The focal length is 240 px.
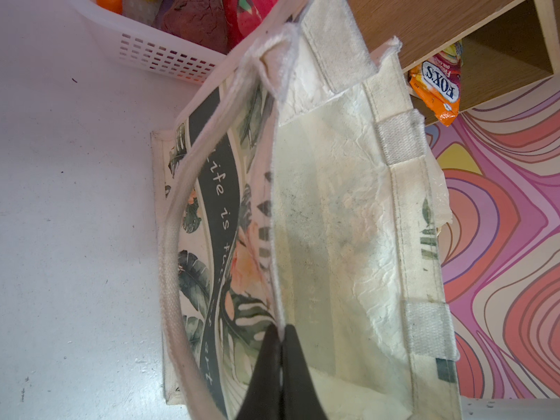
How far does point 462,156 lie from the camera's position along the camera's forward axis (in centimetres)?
58.3

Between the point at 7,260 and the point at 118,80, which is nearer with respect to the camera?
the point at 7,260

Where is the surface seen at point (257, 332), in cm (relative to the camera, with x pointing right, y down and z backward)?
(-0.9, 4.7, -9.7)

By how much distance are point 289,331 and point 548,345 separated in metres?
0.721

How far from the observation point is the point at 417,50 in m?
0.300

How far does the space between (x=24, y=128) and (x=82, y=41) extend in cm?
11.4

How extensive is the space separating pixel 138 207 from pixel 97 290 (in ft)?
0.295

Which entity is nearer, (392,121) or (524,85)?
(392,121)

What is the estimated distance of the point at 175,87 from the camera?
31.8 cm

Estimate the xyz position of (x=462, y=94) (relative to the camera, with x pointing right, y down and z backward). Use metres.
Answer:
(0.403, -0.238, -0.515)

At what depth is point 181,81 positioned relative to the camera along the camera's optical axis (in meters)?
0.324

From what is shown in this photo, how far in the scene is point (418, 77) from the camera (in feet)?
1.222

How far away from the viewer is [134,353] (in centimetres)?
25.6

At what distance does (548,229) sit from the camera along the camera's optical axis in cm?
47.8

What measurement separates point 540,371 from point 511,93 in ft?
1.835

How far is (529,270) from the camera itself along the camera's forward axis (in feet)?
1.654

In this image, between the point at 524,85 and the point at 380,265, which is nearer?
the point at 380,265

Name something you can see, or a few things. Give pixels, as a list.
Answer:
- tote (341, 218)
